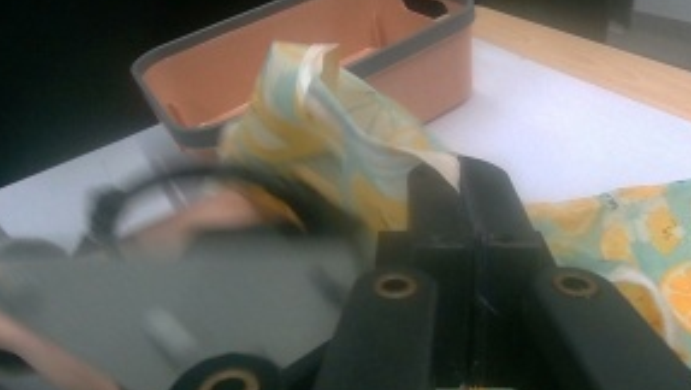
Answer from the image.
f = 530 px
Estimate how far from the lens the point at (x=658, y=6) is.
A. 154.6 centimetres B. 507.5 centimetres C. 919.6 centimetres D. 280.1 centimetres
A. 154.6 centimetres
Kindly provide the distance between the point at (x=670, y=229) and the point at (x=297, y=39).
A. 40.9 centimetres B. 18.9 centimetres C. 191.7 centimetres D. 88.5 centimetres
A. 40.9 centimetres
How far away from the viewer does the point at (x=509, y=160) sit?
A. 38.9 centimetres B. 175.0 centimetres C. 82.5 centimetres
A. 38.9 centimetres
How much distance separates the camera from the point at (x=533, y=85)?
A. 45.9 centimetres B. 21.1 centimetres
A. 45.9 centimetres
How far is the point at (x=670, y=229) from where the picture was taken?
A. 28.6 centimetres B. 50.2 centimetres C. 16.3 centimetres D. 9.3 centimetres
A. 28.6 centimetres
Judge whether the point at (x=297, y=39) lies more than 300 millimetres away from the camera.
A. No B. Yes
B. Yes
